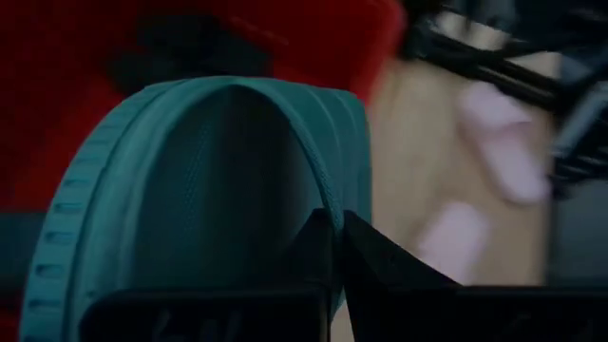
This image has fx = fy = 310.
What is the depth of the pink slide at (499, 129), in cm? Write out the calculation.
Actual span: about 24.8 cm
Endpoints: (472, 85), (541, 198)
Span in pixels = sqrt((541 - 472)^2 + (198 - 85)^2) = 132 px
Distance = focal length * actual span / span in pixels = 310 * 24.8 / 132 = 58.2 cm
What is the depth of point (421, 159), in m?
0.571
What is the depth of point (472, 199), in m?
0.551
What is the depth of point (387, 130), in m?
0.586
